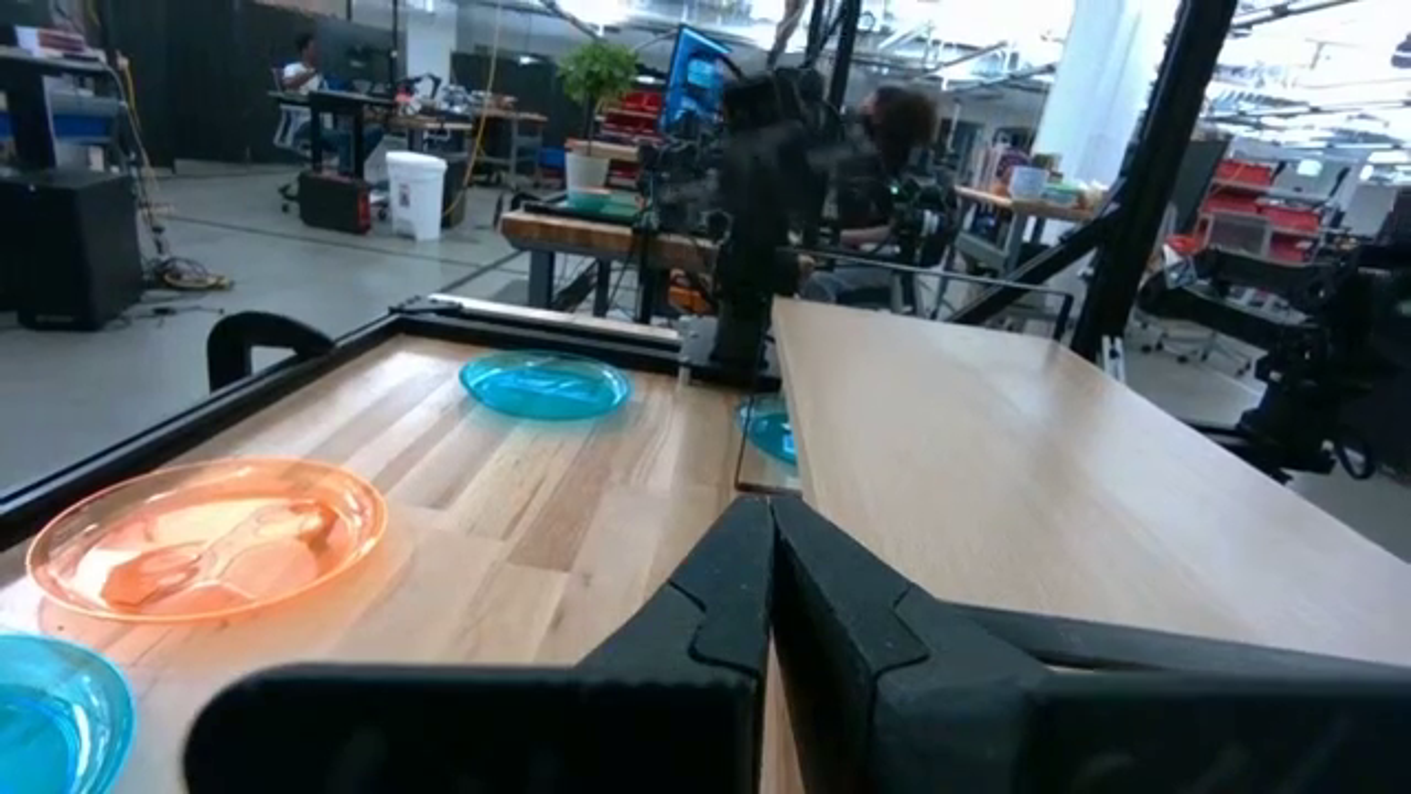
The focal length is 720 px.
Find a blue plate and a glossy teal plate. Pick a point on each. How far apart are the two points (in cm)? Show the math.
Blue plate: pixel (536, 384), depth ≈ 67.8 cm
Glossy teal plate: pixel (766, 426), depth ≈ 65.3 cm
Difference in the image plane ≈ 21.9 cm
Depth difference = 67.8 - 65.3 = 2.5 cm
Distance = sqrt(difference in the image plane^2 + depth difference^2) = sqrt(21.9^2 + 2.5^2) = 22.0 cm
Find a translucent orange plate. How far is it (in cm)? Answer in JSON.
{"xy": [203, 541], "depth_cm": 39.4}
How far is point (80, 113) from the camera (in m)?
3.597
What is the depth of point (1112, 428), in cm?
33.7
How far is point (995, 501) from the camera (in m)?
0.244
